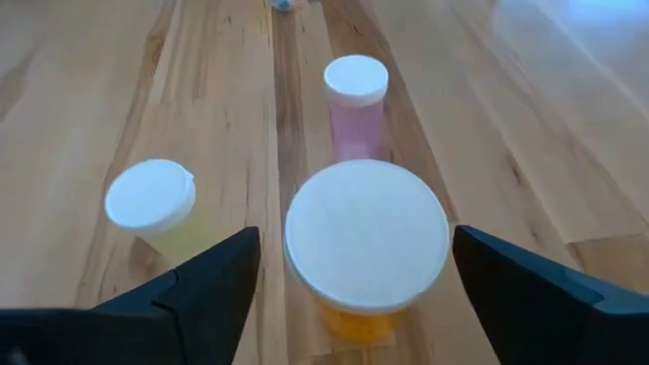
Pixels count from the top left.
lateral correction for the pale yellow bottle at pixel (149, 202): Left.
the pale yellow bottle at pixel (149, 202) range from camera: 4 inches.
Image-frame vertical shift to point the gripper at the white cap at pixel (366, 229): Up.
